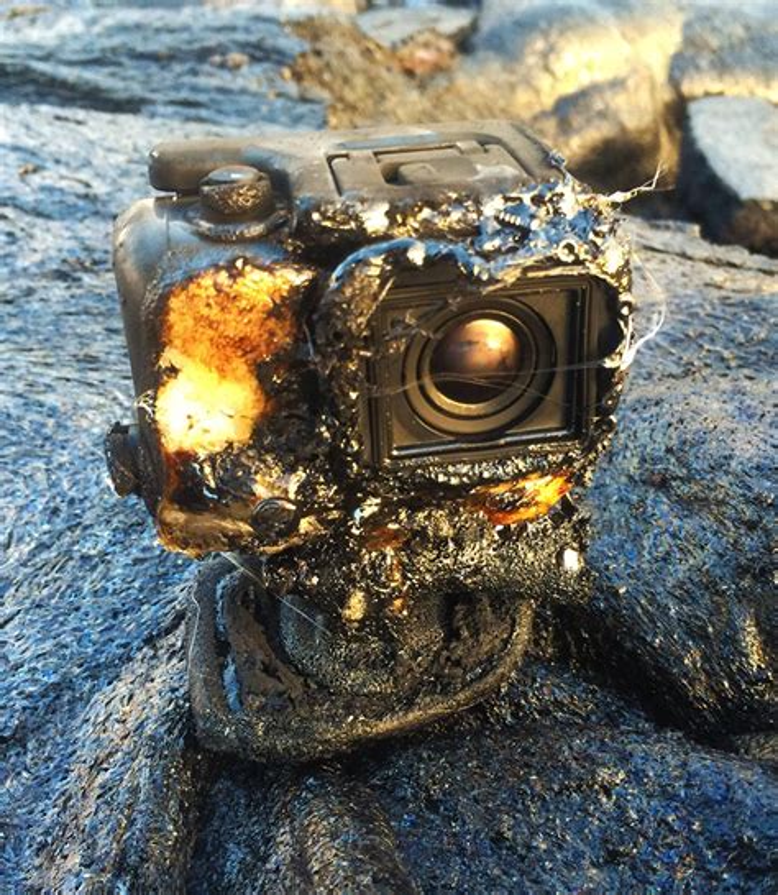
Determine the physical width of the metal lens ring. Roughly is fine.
0.02 m
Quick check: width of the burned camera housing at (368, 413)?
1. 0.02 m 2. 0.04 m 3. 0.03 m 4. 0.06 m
4
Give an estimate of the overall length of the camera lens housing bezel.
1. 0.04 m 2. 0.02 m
1
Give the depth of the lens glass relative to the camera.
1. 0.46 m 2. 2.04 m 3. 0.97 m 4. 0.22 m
4
